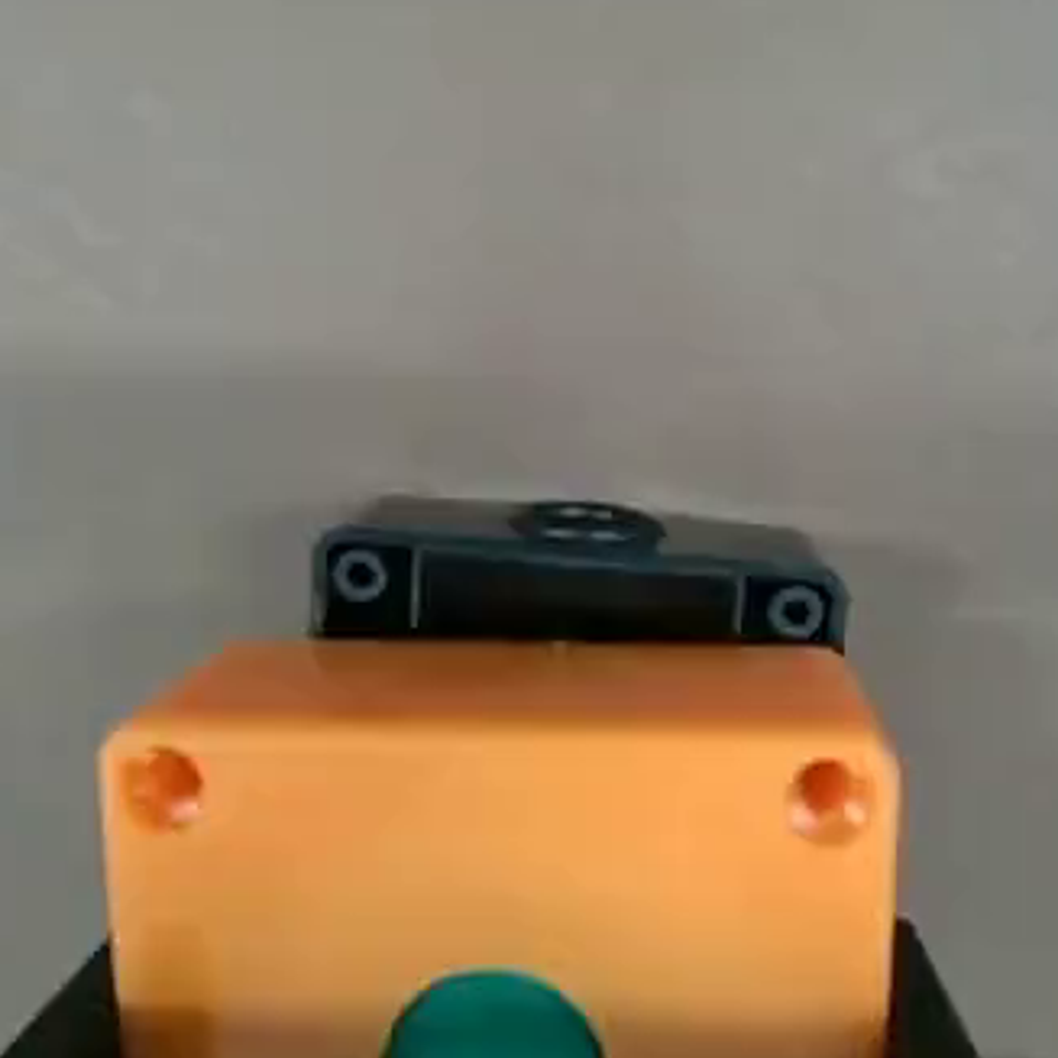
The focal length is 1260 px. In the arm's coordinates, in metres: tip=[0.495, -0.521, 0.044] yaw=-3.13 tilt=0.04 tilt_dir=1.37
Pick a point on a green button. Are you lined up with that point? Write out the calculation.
Green button: pixel (496, 1056)
Where the gripper would land: (524, 949)
Gap right in the image ≈ -0.001 m
Gap up in the image ≈ 0.004 m
Image right, in the arm's axes = (cos(yaw), sin(yaw)) = (cos(-3.13), sin(-3.13)) = (-1.000, -0.012)
Image up, in the arm's axes = (-sin(yaw), cos(yaw)) = (0.012, -1.000)
Move = gap right × image right + gap up × image up = -0.001 × (-1.000, -0.012) + 0.004 × (0.012, -1.000) = (0.001, -0.004) m
New position = tip + move = (0.495, -0.521) + (0.001, -0.004) = (0.496, -0.525) m
Distance to move = √(0.001² + (-0.004)²) = 0.004 m
Lined up (within 0.02 m)? 0.004 < 0.02, so yes
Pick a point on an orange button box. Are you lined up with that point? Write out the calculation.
Orange button box: pixel (496, 975)
Where the gripper would land: (524, 949)
Gap right in the image ≈ -0.001 m
Gap up in the image ≈ 0.013 m (as if seen from straight overhead; perspective puts the point's pixel below the landing spot)
Image right, in the arm's axes = (cos(yaw), sin(yaw)) = (cos(-3.13), sin(-3.13)) = (-1.000, -0.012)
Image up, in the arm's axes = (-sin(yaw), cos(yaw)) = (0.012, -1.000)
Move = gap right × image right + gap up × image up = -0.001 × (-1.000, -0.012) + 0.013 × (0.012, -1.000) = (0.001, -0.013) m
New position = tip + move = (0.495, -0.521) + (0.001, -0.013) = (0.496, -0.534) m
Distance to move = √(0.001² + (-0.013)²) = 0.013 m
Lined up (within 0.02 m)? 0.013 < 0.02, so yes
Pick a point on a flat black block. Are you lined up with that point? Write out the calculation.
Flat black block: pixel (577, 577)
Where the gripper would land: (524, 949)
Gap right in the image ≈ 0.007 m
Gap up in the image ≈ 0.044 m
Image right, in the arm's axes = (cos(yaw), sin(yaw)) = (cos(-3.13), sin(-3.13)) = (-1.000, -0.012)
Image up, in the arm's axes = (-sin(yaw), cos(yaw)) = (0.012, -1.000)
Move = gap right × image right + gap up × image up = 0.007 × (-1.000, -0.012) + 0.044 × (0.012, -1.000) = (-0.006, -0.044) m
New position = tip + move = (0.495, -0.521) + (-0.006, -0.044) = (0.489, -0.565) m
Distance to move = √((-0.006)² + (-0.044)²) = 0.044 m
Lined up (within 0.02 m)? 0.044 ≥ 0.02, so no
